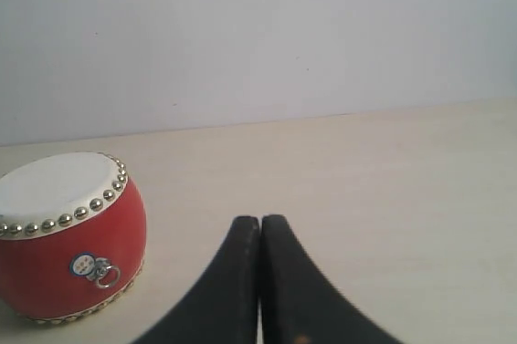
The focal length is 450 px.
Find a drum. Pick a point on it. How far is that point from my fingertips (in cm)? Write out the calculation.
Where the fingertips would meet: pixel (262, 249), depth ≈ 12.0 cm
Drum: pixel (58, 237), depth ≈ 33.8 cm
Ahead = object depth − fingertip depth = 33.8 − 12.0 = 21.8 cm
Right of the fingertips ≈ -14.9 cm
Down from the fingertips ≈ 5.2 cm
Straight-line distance = √(ahead² + right² + down²) = √(21.8² + (-14.9)² + 5.2²) = 26.9 cm
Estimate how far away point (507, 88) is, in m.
0.703
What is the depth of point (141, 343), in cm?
6.4
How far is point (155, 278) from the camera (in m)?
0.413
